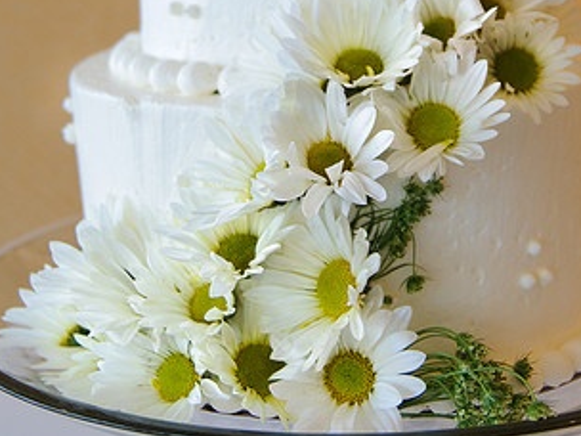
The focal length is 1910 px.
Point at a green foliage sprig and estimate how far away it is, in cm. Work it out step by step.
Pixel: (474, 383)
Opposite edges: (415, 345), (551, 414)
Size in the image = √((551 - 415)² + (414 - 345)²) = 153 px
True size ≈ 6.5 cm
Distance from the camera = focal length × true size / size in the image = 1910 × 6.5 / 153 = 81.1 cm
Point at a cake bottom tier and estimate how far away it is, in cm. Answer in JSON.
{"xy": [467, 236], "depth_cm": 88.4}
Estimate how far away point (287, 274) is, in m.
0.838
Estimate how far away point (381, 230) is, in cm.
86.2
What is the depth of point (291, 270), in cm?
83.9
